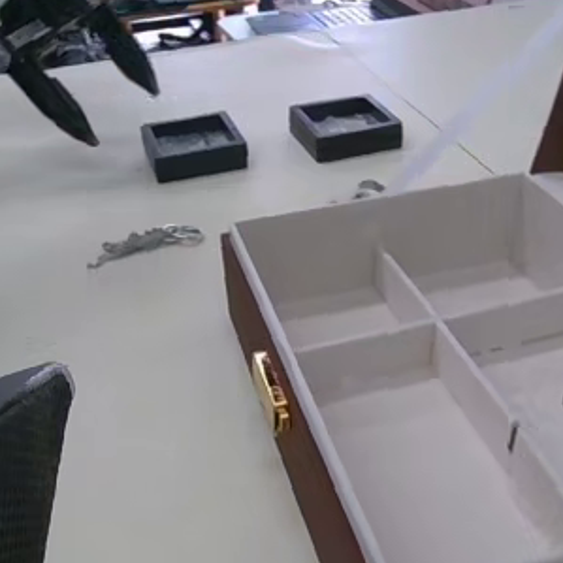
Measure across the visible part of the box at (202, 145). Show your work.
Physical span ~ 7.2 cm
Edge pixels: (147, 155), (241, 138)
Span in pixels = sqrt((241 - 147)**2 + (155 - 138)**2) = 96 px
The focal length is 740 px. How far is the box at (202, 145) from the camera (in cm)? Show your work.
Distance from the camera = focal length * physical span / span in pixels = 740 * 7.2 / 96 = 55.5 cm
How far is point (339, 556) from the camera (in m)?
0.233
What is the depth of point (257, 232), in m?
0.364
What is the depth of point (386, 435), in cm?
30.9
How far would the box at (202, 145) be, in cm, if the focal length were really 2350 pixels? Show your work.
Distance from the camera = focal length * physical span / span in pixels = 2350 * 7.2 / 96 = 176.2 cm
